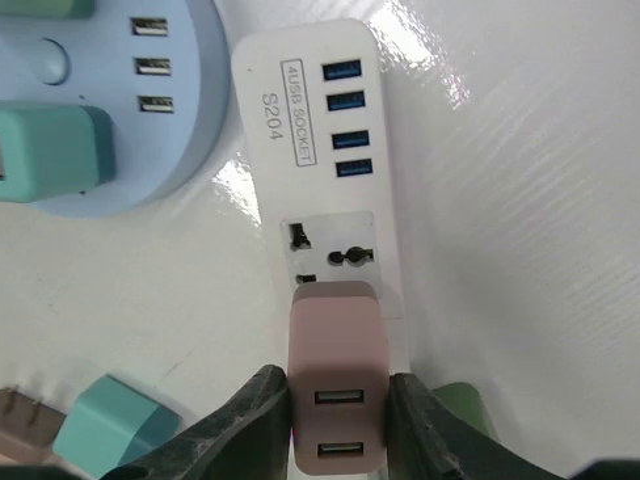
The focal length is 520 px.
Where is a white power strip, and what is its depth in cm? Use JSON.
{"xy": [308, 88], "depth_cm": 16.7}
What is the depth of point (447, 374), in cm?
23.7
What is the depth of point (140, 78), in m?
0.173
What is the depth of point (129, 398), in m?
0.250
